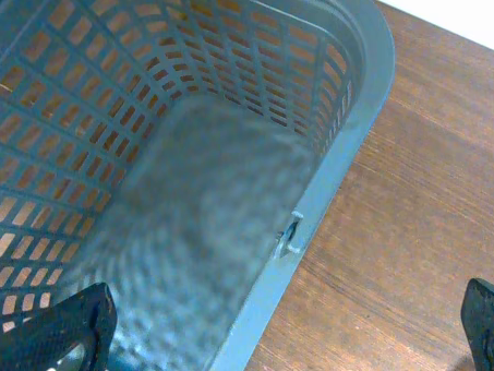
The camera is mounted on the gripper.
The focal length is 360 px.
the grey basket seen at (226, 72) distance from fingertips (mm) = 367
